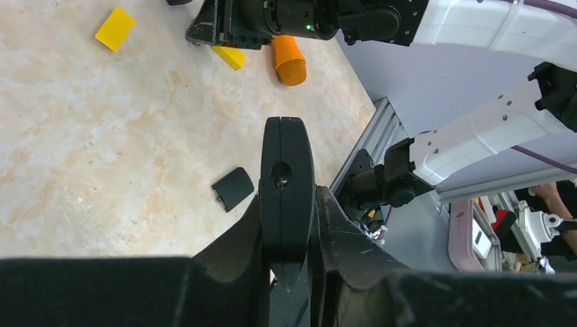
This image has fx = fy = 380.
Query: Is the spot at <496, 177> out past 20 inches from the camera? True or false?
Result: True
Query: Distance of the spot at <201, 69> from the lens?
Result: It's roughly 501 millimetres from the lens.
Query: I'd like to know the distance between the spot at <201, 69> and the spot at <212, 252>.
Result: Looks like 447 millimetres.
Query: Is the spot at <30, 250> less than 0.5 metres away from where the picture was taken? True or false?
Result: True
